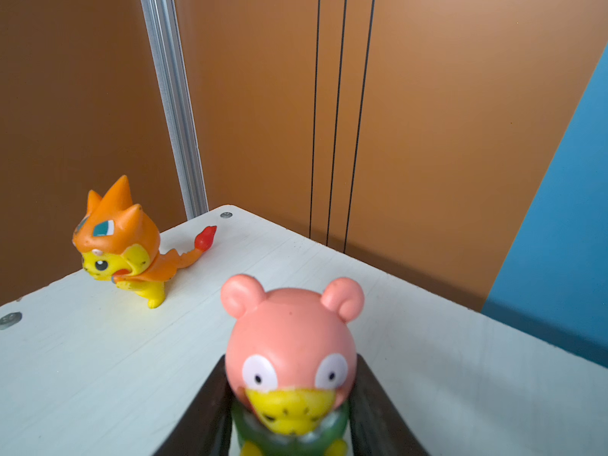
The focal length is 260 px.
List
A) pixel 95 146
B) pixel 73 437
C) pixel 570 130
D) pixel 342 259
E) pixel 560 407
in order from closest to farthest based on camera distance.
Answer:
pixel 73 437 → pixel 560 407 → pixel 342 259 → pixel 570 130 → pixel 95 146

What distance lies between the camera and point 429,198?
338 millimetres

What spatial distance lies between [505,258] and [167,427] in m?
0.365

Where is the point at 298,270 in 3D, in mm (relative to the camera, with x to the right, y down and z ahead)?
(-5, 29, 189)

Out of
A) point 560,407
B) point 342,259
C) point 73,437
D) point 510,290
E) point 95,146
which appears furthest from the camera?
point 95,146

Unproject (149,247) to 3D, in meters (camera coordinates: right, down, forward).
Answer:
(-0.086, 0.010, 0.138)

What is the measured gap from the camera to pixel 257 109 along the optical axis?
1.448 ft

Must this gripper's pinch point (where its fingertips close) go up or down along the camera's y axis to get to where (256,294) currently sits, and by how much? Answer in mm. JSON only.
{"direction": "up", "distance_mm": 29}

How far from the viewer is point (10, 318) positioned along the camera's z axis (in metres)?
0.143

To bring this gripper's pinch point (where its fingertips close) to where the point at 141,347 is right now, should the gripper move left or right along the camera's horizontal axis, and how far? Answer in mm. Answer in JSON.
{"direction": "left", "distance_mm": 80}

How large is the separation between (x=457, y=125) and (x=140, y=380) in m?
0.346

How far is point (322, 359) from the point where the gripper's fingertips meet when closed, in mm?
31

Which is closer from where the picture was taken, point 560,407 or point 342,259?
point 560,407

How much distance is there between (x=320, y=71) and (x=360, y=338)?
0.333m

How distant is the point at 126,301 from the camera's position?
0.158 meters

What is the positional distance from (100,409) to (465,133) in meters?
0.363

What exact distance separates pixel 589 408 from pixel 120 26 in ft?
2.227

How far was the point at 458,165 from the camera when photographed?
30.4 centimetres

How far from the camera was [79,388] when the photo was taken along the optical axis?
11.4cm

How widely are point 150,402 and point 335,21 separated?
39.0 centimetres

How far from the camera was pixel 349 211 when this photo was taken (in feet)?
1.363

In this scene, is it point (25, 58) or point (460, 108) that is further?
point (25, 58)

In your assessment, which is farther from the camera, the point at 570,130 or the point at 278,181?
the point at 278,181

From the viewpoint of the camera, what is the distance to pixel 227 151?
53.1 centimetres

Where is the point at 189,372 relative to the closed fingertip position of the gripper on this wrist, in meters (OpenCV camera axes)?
(-0.050, 0.018, 0.028)

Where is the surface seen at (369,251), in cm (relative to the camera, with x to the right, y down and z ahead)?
(10.5, 3.5, 42.5)

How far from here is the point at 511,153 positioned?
274 millimetres
